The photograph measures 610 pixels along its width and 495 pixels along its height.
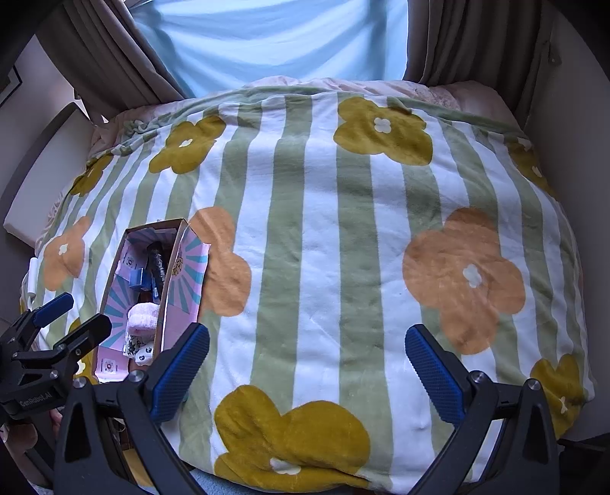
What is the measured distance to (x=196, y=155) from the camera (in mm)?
471

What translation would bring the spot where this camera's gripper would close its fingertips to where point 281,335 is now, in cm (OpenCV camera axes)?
(-2.9, 7.4, 18.0)

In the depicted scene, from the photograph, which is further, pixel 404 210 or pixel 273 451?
pixel 404 210

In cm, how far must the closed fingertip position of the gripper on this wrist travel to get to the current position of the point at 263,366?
20.8

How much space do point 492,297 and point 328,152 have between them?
0.385m

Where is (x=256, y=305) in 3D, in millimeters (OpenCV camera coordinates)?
(-66, 73, 333)

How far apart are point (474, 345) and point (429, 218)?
0.213m

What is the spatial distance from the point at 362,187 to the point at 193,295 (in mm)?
327

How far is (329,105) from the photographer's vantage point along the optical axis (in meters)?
0.467

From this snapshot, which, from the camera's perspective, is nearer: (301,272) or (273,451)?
(273,451)

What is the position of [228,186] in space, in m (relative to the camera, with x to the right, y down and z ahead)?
(-0.144, -0.134, 0.427)

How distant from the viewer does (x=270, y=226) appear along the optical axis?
38.3cm

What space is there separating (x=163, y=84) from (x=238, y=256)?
33.30 inches

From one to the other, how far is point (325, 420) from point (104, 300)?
406 mm

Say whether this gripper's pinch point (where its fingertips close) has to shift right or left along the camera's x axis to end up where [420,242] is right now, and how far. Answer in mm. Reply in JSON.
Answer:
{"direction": "right", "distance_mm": 182}

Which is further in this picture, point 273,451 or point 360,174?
point 360,174

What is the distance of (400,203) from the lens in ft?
1.159

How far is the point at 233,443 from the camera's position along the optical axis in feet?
0.749

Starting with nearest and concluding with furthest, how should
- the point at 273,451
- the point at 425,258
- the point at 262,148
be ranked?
the point at 273,451 → the point at 425,258 → the point at 262,148

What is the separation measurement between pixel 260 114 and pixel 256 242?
1.181ft

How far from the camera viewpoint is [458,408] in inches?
2.21

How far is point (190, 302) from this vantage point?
12.69 inches

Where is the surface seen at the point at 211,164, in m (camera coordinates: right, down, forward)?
(-0.195, -0.197, 0.452)

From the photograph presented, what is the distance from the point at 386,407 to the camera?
0.778 ft

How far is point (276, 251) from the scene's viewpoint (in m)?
0.365

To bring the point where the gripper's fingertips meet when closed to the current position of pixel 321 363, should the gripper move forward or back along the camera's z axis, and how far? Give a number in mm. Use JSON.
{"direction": "forward", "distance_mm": 157}

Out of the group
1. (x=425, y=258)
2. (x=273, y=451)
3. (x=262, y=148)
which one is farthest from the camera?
(x=262, y=148)
